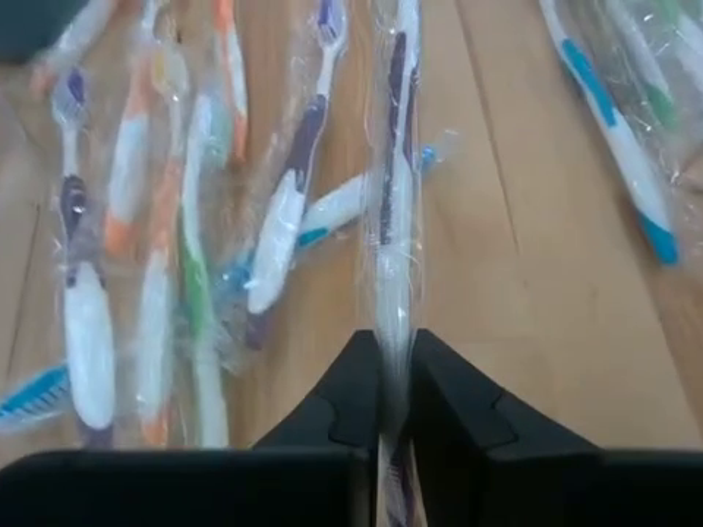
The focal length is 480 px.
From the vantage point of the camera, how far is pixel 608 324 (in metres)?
0.164

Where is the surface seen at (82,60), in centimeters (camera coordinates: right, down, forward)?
(-13.5, -10.2, 23.8)

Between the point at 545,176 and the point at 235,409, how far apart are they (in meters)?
0.150

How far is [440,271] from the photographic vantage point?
176mm

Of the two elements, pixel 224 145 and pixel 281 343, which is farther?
pixel 224 145

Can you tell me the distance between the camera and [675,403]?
0.151 meters

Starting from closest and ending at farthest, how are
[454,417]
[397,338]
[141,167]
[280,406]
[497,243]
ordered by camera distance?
[454,417] < [397,338] < [280,406] < [497,243] < [141,167]

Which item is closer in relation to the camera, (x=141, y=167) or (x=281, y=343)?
(x=281, y=343)

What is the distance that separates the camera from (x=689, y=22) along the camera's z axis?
8.57 inches

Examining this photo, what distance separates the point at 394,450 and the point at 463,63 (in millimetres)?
194

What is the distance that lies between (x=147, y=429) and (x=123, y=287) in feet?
0.177

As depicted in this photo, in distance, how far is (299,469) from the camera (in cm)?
3.4

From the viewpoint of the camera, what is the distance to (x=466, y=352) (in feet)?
0.531

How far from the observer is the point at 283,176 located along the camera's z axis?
0.628 ft

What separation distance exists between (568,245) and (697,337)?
5.2 cm

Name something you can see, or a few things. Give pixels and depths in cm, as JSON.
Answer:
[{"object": "wrapped white brush", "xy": [391, 236], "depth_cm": 10.7}]

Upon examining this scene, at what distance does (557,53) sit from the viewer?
0.742ft

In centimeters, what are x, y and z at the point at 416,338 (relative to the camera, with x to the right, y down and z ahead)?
(1.4, 1.6, 9.8)
